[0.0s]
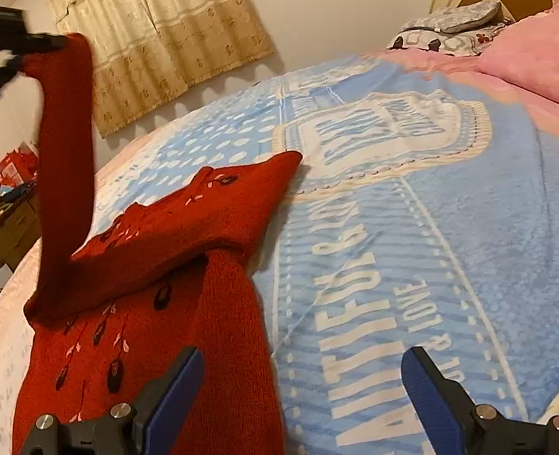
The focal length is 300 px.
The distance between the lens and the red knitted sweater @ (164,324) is 21.2 cm.
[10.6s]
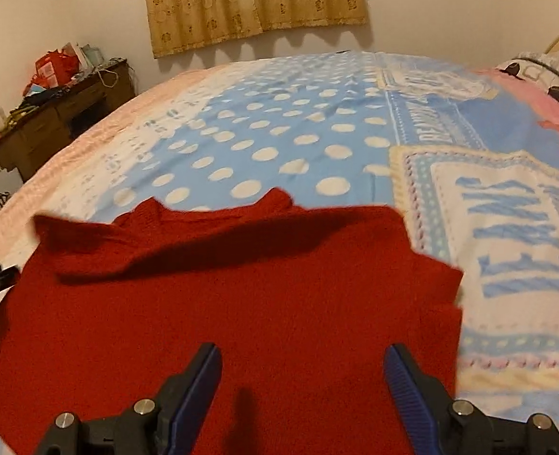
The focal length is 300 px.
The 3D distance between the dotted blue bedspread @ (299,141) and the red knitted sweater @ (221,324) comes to 26.8 cm.
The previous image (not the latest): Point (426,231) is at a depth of 19.7 cm.
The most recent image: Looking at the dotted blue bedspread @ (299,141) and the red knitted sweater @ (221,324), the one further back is the dotted blue bedspread.
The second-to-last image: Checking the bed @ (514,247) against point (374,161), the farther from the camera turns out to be point (374,161).
